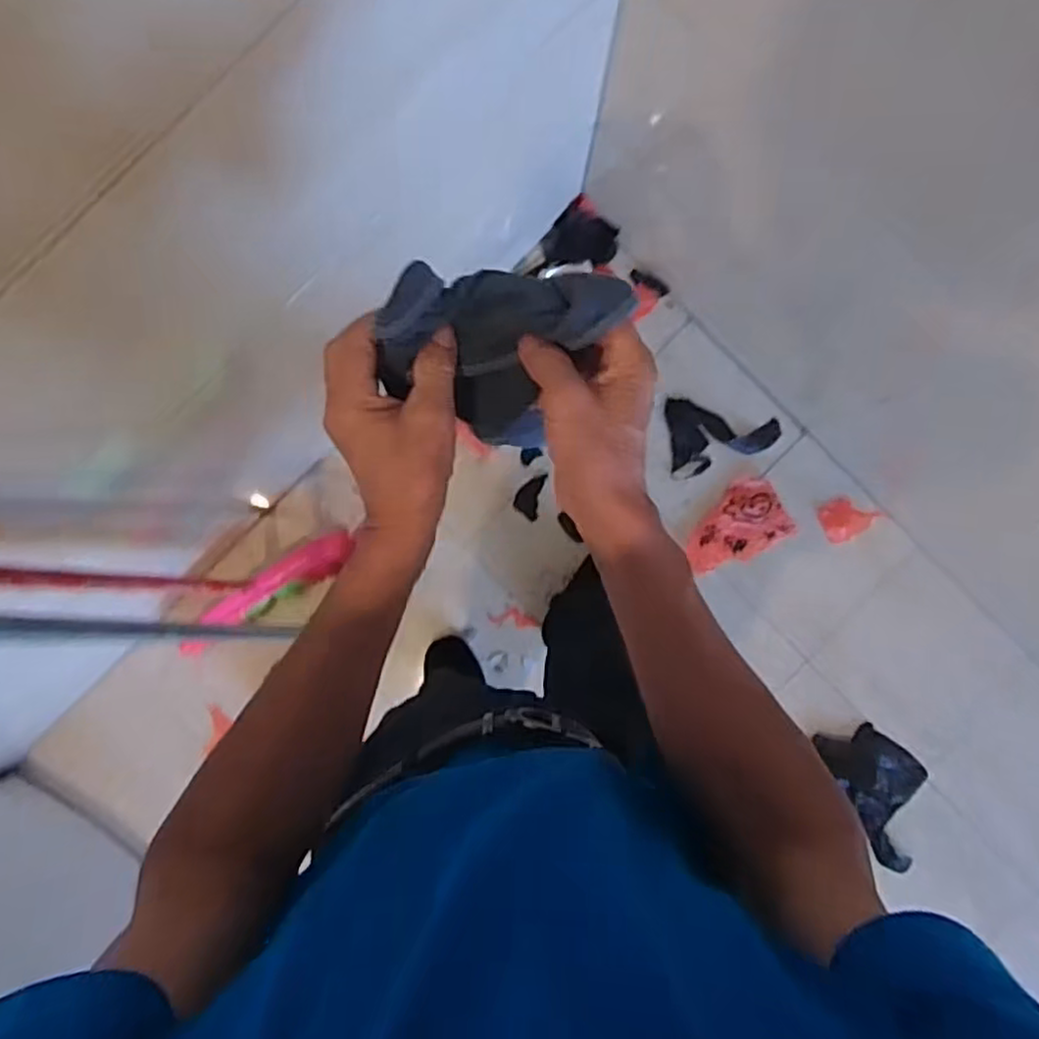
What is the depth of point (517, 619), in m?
1.328
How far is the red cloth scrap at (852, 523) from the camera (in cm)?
138.0
